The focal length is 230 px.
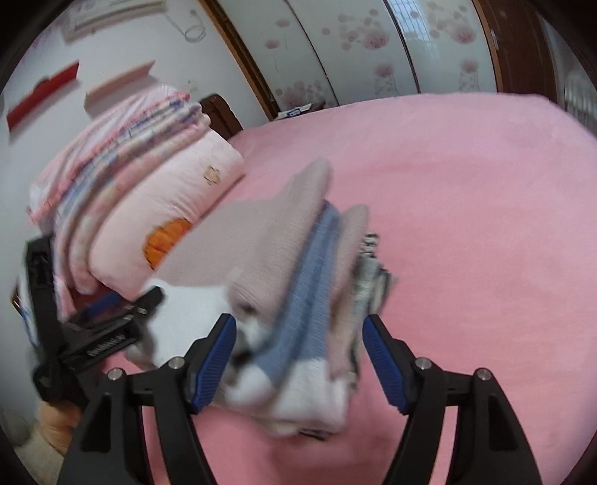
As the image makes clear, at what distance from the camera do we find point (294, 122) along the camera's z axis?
1124mm

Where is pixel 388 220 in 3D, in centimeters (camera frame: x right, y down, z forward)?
(14.5, -6.0, 34.8)

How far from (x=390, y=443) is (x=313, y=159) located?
0.696 metres

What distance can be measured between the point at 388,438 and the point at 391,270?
0.684ft

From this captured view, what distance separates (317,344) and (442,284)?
0.659 feet

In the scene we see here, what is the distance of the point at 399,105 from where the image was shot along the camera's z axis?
0.772 metres

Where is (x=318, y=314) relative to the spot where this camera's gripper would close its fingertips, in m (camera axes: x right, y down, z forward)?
(0.011, -0.002, 0.005)

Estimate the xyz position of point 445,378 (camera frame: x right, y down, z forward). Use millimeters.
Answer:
(55, 46, 64)

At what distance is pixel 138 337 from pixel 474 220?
0.434 metres

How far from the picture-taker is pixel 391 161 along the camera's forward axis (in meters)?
0.470

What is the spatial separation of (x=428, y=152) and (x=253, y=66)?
6.410 feet

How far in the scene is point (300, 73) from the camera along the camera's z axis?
4.804 ft

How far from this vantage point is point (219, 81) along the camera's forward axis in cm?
134.1

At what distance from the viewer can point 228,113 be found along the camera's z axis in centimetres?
130.3

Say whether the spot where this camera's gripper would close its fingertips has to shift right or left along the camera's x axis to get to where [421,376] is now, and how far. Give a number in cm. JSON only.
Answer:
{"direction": "right", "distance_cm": 4.4}

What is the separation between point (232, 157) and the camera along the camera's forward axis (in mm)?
701

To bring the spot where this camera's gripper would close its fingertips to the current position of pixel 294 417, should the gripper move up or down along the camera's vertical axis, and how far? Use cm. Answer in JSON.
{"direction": "down", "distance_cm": 6.0}

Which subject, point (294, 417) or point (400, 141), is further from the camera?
point (400, 141)

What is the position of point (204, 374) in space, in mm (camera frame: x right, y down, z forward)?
(-34, 42, 69)

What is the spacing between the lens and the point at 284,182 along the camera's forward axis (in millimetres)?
617

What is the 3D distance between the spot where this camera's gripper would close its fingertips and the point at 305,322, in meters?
0.003

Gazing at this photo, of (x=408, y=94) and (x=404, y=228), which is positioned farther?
(x=408, y=94)

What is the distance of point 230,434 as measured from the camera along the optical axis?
215mm

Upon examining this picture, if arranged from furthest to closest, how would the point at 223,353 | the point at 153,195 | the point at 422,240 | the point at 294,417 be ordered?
the point at 153,195 > the point at 422,240 > the point at 294,417 > the point at 223,353

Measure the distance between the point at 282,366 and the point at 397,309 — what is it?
0.187 meters

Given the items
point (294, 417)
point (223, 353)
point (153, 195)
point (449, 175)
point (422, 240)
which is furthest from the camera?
point (153, 195)
